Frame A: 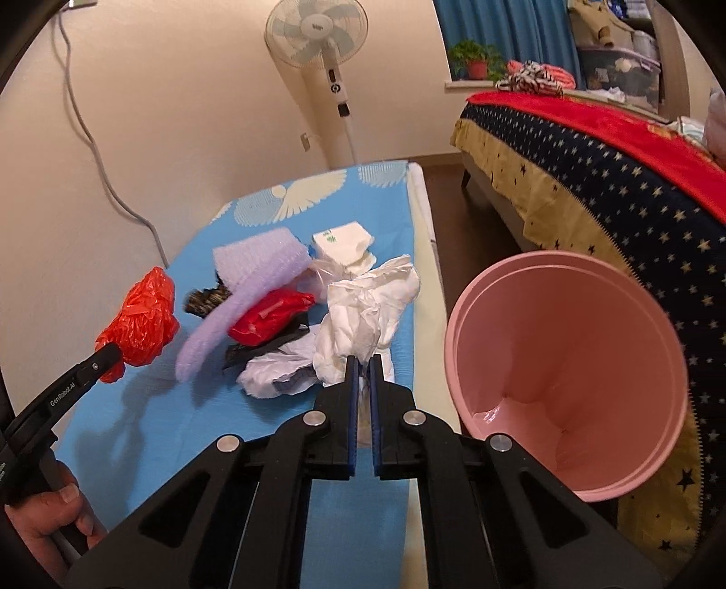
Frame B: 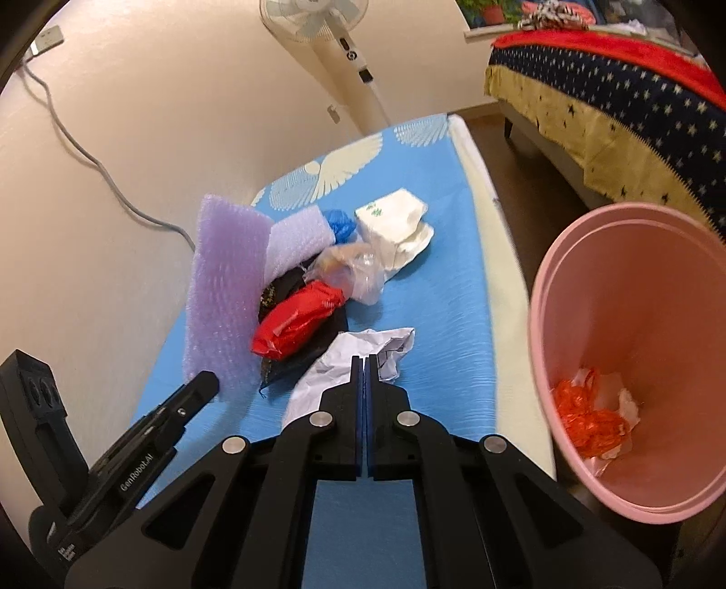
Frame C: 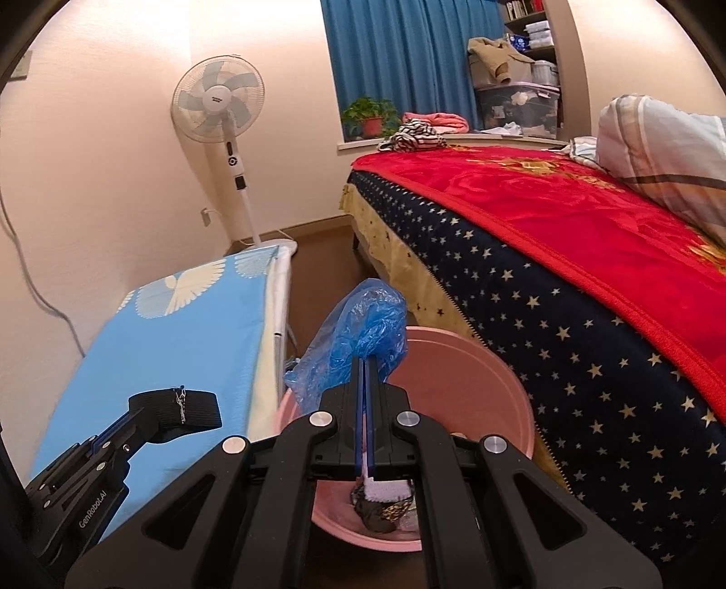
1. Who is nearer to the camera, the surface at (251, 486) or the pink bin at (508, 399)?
The surface at (251, 486).
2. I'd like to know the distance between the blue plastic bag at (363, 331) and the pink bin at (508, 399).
Approx. 21.5 cm.
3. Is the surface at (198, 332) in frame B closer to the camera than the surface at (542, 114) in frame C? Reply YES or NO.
YES.
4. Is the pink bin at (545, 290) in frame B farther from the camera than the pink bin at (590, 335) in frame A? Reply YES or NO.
NO.
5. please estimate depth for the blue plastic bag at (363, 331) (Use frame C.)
Approx. 12.6 cm.
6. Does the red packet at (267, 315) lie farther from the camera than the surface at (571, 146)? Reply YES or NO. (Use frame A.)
NO.
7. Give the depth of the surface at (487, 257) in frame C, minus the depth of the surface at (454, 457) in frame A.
20.3 cm.
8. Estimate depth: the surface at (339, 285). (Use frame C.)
Approx. 115.2 cm.
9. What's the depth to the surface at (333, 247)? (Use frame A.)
Approx. 30.3 cm.
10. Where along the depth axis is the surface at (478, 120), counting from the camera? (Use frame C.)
Approx. 194.4 cm.
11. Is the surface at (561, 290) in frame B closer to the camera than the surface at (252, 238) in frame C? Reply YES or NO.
YES.
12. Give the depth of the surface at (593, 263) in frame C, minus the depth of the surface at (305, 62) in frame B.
-75.4 cm.
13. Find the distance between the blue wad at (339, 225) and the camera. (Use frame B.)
Approx. 26.1 cm.
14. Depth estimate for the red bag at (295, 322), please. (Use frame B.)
Approx. 18.1 cm.
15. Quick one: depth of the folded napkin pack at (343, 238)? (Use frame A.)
Approx. 31.4 cm.
